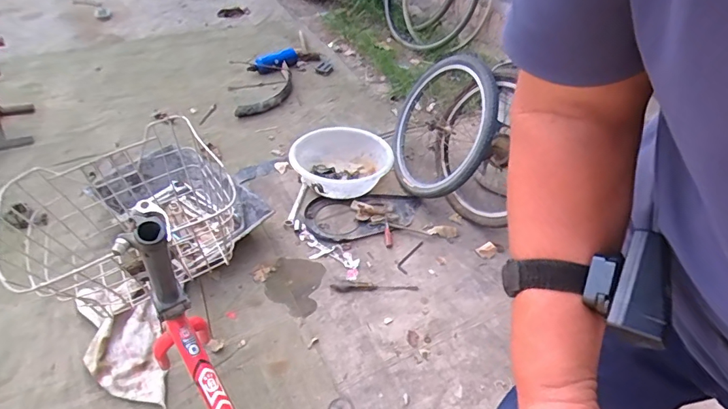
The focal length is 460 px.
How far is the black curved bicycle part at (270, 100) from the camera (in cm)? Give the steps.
Edges: (237, 117), (291, 71)
Actual span: about 29.0 cm
Span in the image = sqrt((291 - 237)^2 + (117 - 71)^2) = 71 px
Distance = focal length * actual span / span in the image = 460 * 29.0 / 71 = 187.9 cm
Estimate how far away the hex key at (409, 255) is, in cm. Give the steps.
Edges: (422, 241), (404, 274)
Actual span: about 11.4 cm
Span in the image = sqrt((422 - 404)^2 + (274 - 241)^2) = 38 px
Distance = focal length * actual span / span in the image = 460 * 11.4 / 38 = 138.0 cm
